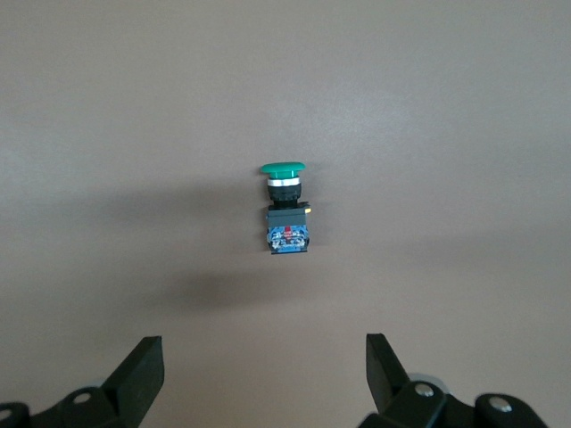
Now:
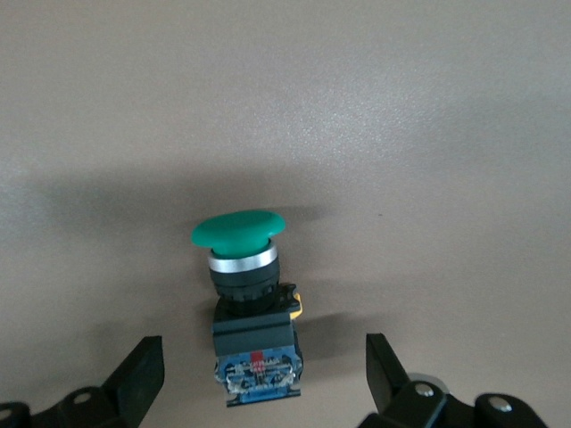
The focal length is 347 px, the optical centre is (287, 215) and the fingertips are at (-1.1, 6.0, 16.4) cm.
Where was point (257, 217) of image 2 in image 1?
[291, 164]
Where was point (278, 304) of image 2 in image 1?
[299, 206]
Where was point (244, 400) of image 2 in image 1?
[279, 251]
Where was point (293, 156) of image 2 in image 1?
[312, 136]
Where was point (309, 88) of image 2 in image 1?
[321, 102]
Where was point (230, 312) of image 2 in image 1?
[276, 206]
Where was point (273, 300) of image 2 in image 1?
[297, 204]
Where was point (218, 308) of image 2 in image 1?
[270, 206]
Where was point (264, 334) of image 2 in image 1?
[292, 218]
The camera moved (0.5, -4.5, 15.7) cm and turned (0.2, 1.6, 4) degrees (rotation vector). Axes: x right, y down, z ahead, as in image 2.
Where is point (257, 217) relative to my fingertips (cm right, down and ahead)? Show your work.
Match in image 1: (291, 164)
Lens distortion: small
Without the rotation = (291, 164) rotated by (-0.2, -1.6, -4) degrees = (278, 165)
Shift in y = 165 - 217 = -52 px
Pixels from centre = 165 - 215 = -50 px
Depth = (focal length * move down - pixels from centre * move ahead) / shift = (347 * (-4.5) - (-50) * 15.7) / (-52) = (-1561.5 - (-785)) / (-52) = -776.5 / (-52) = 14.9 cm
Right of the camera = (x - centre x) * depth / focal length = (257 - 287) * 14.9 / 347 = -1.3 cm
Down from the camera = (y - centre y) * depth / focal length = (217 - 215) * 14.9 / 347 = 0.1 cm
Offset = (right, down, depth) - fingertips = (-1.3, 0.1, 14.9) - (-1.1, 6.0, 16.4) = (-0.2, -5.9, -1.5) cm
Between the fingers? no
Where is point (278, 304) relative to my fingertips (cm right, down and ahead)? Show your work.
Match in image 1: (299, 206)
Lens distortion: small
Without the rotation = (299, 206) rotated by (-0.2, -1.6, -4) degrees = (289, 207)
Shift in y = 207 - 304 = -97 px
Pixels from centre = 207 - 215 = -8 px
Depth = (focal length * move down - pixels from centre * move ahead) / shift = (347 * (-4.5) - (-8) * 15.7) / (-97) = (-1561.5 - (-125.6)) / (-97) = -1435.9 / (-97) = 14.8 cm
Right of the camera = (x - centre x) * depth / focal length = (278 - 287) * 14.8 / 347 = -0.4 cm
Down from the camera = (y - centre y) * depth / focal length = (304 - 215) * 14.8 / 347 = 3.8 cm
Offset = (right, down, depth) - fingertips = (-0.4, 3.8, 14.8) - (-1.1, 6.0, 16.4) = (0.7, -2.2, -1.6) cm
Between the fingers? no
